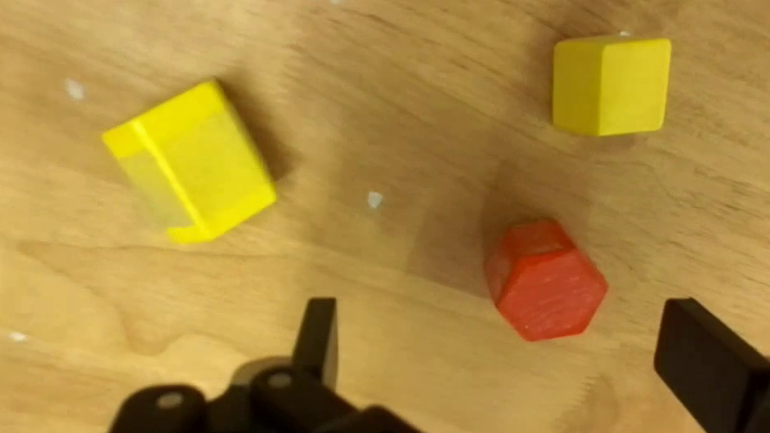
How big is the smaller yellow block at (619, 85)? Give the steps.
Physical size ≈ 3.7 cm
Endpoints: (552, 83), (667, 87)
Apparent size = √((667 - 552)² + (87 - 83)²) = 115 px
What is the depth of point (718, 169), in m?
0.219
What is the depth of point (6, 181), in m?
0.212
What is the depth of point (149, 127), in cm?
16.8
